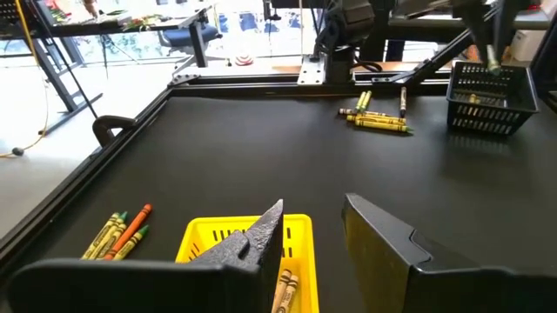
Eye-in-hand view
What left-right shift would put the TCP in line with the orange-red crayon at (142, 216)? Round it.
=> 7 inches to the left.
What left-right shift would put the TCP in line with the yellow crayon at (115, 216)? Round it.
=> 8 inches to the left.
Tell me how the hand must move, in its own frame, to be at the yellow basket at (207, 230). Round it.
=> 3 inches to the left / 4 inches down / 5 inches forward.
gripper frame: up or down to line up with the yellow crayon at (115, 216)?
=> Down.
